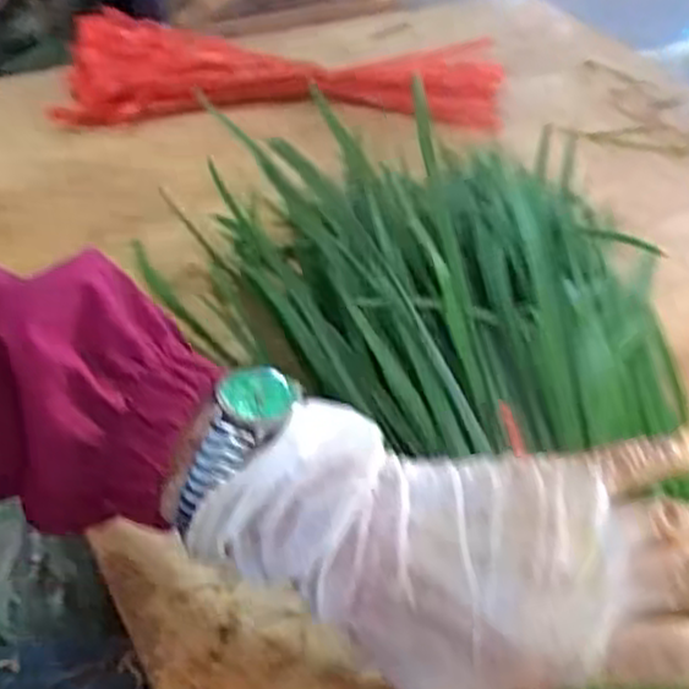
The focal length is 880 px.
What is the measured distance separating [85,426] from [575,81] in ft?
1.992

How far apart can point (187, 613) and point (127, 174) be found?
0.354 metres

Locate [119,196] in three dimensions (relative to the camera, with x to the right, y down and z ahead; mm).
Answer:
(-153, -101, 612)

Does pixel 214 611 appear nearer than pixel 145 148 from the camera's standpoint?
Yes

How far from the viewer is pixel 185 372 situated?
0.295 meters

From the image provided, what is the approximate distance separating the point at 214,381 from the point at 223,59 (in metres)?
0.491

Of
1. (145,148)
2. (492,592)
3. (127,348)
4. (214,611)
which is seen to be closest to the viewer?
(492,592)

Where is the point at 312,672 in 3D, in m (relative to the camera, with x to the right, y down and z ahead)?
(-0.013, 0.133, 0.354)

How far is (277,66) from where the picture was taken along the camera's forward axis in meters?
0.709

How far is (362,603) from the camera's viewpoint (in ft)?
0.902

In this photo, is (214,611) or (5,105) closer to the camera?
(214,611)

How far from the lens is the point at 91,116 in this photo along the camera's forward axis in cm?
69.3

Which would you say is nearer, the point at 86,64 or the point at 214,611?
the point at 214,611

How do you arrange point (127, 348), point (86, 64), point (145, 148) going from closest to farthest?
point (127, 348) → point (145, 148) → point (86, 64)

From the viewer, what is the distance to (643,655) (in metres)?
0.253

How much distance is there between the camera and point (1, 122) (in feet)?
2.197

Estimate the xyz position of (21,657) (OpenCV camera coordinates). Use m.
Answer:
(-0.177, 0.172, 0.489)

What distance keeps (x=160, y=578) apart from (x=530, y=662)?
185mm

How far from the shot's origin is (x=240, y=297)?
20.20 inches

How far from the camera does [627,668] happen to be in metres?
0.254

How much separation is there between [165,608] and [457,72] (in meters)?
0.535

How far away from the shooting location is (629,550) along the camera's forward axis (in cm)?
27.4

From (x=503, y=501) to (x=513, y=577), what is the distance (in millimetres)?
27
